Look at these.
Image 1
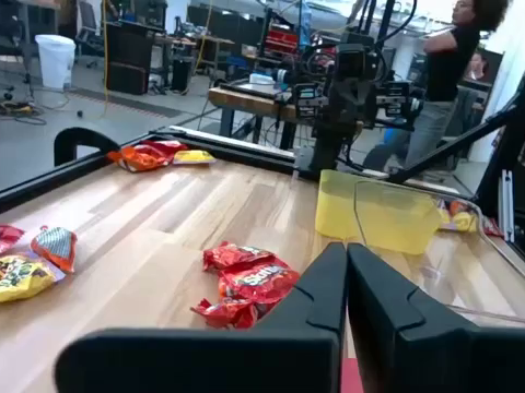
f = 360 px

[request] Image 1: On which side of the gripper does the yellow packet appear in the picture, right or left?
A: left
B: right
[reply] A
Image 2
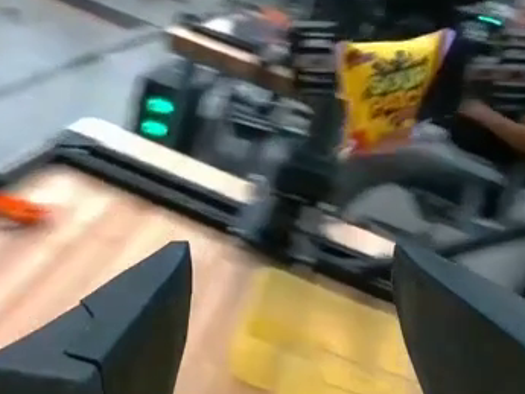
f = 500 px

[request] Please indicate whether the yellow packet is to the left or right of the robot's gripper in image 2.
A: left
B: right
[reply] B
